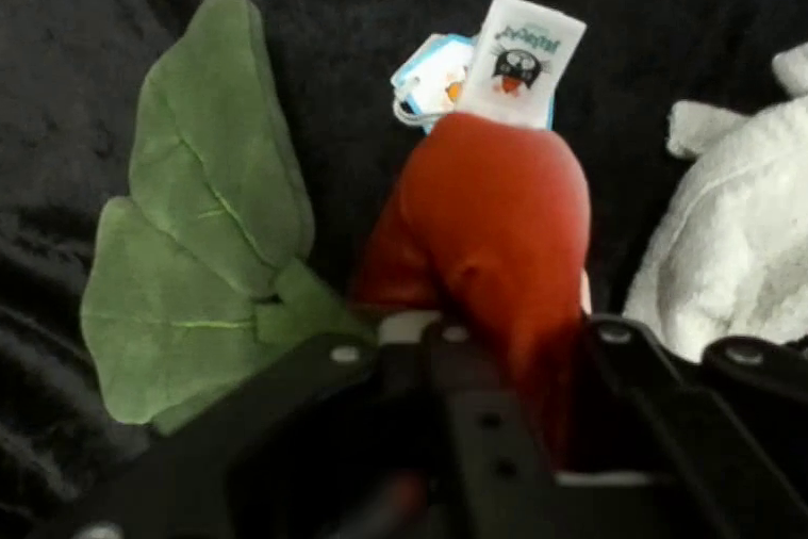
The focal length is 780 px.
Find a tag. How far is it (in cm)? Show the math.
Location: (532, 34)
Opposite edges: (474, 49), (559, 78)
Apparent size = √((559 − 474)² + (78 − 49)²) = 90 px
True size ≈ 2.8 cm
Distance from the camera = focal length × true size ÷ apparent size = 780 × 2.8 ÷ 90 = 24.3 cm
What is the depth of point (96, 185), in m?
0.25
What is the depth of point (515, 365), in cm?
13.2
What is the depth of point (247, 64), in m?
0.21
